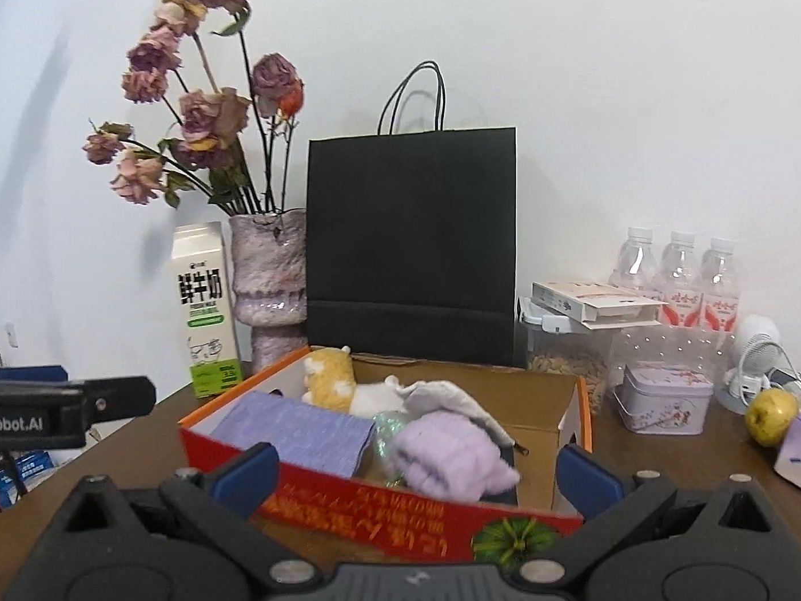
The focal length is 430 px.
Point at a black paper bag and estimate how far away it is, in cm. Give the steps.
Position in the image: (410, 218)
Edge pixels: (411, 134), (411, 356)
Span in pixels = 356 - 134 = 222 px
Physical span: about 25.3 cm
Depth = focal length * physical span / span in pixels = 430 * 25.3 / 222 = 49.0 cm
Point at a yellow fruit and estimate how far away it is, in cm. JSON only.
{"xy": [772, 410], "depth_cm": 34.7}
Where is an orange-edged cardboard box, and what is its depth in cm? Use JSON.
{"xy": [543, 410], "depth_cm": 44.0}
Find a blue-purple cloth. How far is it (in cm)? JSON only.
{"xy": [308, 435], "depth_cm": 34.8}
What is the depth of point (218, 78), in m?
0.550
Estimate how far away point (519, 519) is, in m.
0.231
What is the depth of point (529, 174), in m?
0.504
